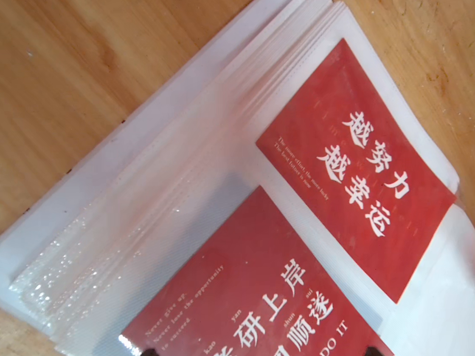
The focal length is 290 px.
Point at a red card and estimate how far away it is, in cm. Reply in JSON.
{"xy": [333, 143], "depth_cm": 19.1}
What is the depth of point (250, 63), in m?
0.176
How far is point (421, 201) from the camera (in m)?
0.221
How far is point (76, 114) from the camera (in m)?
0.139
